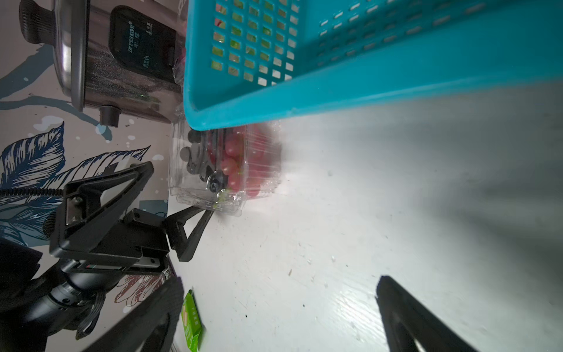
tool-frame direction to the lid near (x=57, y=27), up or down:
up
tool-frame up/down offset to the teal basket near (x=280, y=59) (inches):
up by 4
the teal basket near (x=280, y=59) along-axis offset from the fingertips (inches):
6
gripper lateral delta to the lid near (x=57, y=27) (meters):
left by 0.27
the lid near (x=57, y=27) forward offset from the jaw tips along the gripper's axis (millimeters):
220
